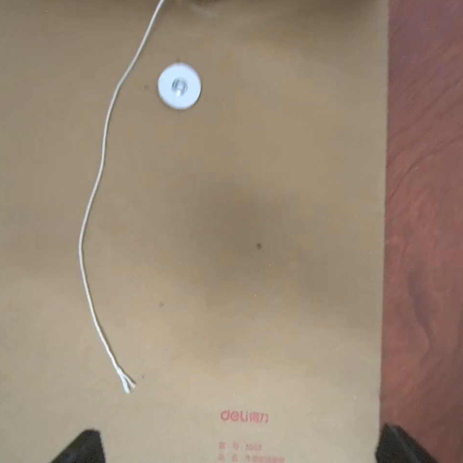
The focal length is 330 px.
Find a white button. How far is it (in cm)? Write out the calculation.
Pixel: (178, 82)
Edges: (179, 63), (179, 109)
Size in pixels = 109 - 63 = 46 px
Real size ≈ 2.7 cm
Distance = focal length · real size / size in pixels = 330 · 2.7 / 46 = 19.4 cm
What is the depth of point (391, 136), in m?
0.20
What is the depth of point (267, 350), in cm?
17.9
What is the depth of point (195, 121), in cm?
19.2
